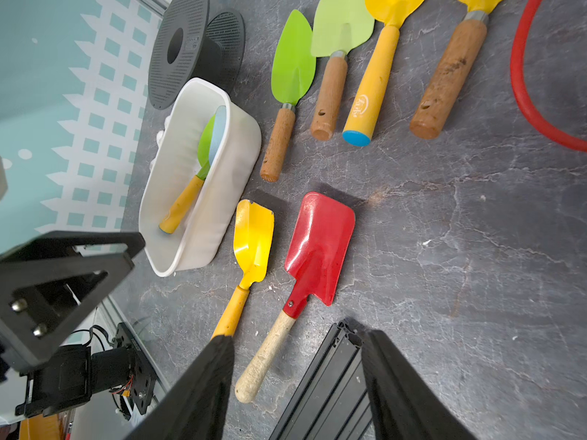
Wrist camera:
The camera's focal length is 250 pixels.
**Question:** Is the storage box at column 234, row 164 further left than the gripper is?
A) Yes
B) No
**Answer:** A

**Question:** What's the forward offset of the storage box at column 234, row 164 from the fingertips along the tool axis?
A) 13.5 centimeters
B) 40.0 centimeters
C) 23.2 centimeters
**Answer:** C

